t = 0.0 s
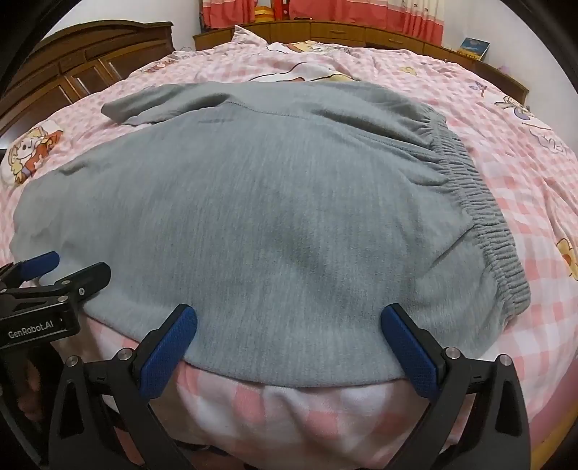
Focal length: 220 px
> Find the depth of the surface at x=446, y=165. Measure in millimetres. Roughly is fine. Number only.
150
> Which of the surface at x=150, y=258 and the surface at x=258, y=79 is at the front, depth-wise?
surface at x=150, y=258
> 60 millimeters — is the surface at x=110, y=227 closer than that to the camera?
no
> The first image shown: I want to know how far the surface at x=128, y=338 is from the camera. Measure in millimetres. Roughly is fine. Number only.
94
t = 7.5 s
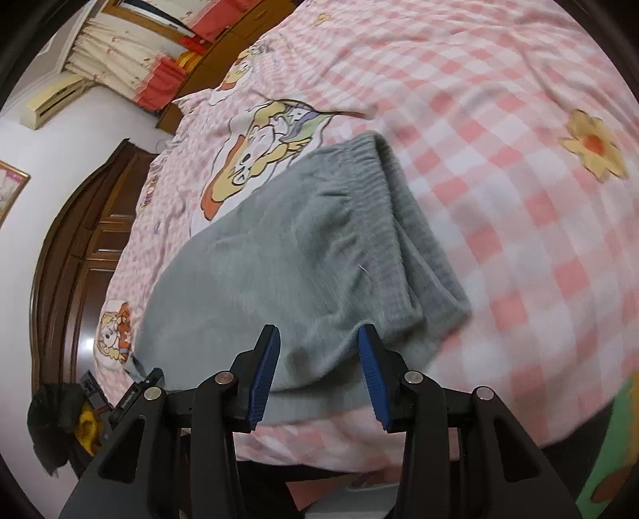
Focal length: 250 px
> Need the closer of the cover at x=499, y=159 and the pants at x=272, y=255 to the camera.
cover
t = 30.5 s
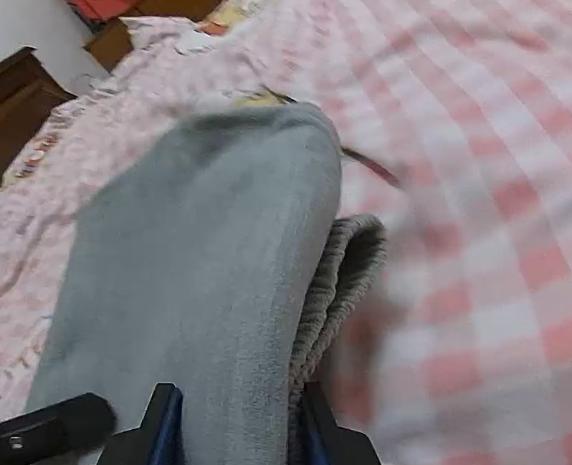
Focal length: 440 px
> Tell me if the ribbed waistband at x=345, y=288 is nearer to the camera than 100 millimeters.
no
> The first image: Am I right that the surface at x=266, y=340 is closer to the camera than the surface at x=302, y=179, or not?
yes
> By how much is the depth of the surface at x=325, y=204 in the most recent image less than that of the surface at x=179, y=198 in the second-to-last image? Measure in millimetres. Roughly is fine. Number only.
374
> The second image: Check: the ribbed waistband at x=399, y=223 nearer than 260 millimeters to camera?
yes
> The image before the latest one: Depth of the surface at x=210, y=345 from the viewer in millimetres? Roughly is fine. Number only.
223
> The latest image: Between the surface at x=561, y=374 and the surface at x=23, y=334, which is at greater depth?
surface at x=23, y=334
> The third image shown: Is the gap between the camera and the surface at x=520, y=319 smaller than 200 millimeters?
yes
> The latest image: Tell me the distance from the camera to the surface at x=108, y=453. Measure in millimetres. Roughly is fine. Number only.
81
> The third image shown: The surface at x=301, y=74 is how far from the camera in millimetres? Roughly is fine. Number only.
375
